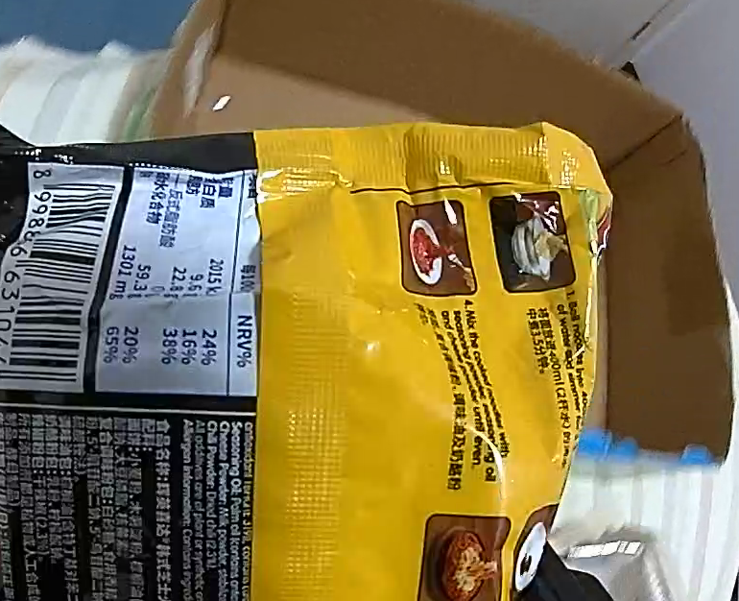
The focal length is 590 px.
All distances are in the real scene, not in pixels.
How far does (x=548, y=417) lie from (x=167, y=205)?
68 mm

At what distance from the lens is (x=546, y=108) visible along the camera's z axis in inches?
15.88

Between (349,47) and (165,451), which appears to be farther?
(349,47)

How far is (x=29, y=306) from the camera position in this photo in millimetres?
73

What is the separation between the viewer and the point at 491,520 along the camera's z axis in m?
0.082

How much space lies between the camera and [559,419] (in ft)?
0.302

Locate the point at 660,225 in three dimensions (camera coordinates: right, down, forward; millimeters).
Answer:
(207, -56, 379)

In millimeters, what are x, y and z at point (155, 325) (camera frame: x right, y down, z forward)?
(-28, 3, 75)

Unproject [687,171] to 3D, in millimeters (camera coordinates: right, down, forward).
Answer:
(222, -92, 360)

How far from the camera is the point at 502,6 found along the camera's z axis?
1.877m

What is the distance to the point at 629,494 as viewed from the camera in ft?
1.322

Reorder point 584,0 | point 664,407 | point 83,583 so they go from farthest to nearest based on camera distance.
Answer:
point 584,0, point 664,407, point 83,583

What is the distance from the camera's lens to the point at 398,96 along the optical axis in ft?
1.348

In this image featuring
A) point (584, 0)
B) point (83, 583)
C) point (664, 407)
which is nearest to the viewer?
point (83, 583)

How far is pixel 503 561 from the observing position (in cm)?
8.3

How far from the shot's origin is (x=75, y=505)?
69 millimetres

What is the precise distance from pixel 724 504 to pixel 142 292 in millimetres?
538

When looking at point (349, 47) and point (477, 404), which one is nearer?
point (477, 404)

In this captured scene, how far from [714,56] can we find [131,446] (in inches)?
89.48

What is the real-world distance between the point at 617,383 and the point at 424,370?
1.134 feet

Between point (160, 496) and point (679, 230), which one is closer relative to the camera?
point (160, 496)

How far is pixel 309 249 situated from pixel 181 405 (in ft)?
0.095

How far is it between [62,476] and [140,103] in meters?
0.348
